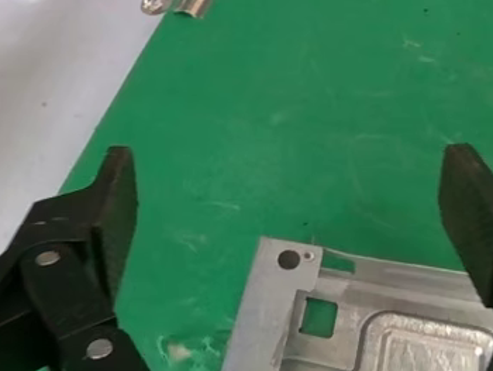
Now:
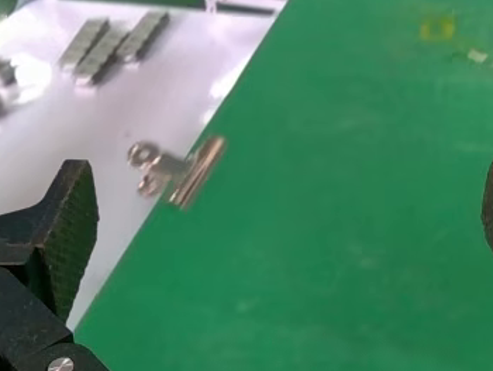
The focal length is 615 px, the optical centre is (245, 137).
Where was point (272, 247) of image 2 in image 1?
[308, 51]
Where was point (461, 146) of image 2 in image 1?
out of view
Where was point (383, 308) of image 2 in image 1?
[452, 107]
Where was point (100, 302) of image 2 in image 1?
[106, 127]
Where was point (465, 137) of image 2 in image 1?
out of view
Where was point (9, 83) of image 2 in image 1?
out of view
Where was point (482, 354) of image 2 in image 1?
out of view
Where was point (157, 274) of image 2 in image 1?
[170, 91]
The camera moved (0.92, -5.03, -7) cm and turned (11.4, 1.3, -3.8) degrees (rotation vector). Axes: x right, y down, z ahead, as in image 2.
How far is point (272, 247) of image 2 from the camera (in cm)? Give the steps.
Match in image 1: (308, 51)
Lens distortion: small
Without the rotation = (308, 51) rotated by (-11.4, -1.3, 3.8) degrees = (295, 178)
Parallax in y = 178 - 247 = -69 px
Pixels from centre = 178 - 137 = 41 px
Depth = (focal length × move down - pixels from centre × move ahead) / parallax = (615 × (-5.03) - 41 × (-7)) / (-69) = (-3093.45 - (-287)) / (-69) = -2806.45 / (-69) = 40.7 cm
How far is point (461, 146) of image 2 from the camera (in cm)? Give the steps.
Match in image 1: out of view, so can't triangulate
Depth ≈ 46.4 cm
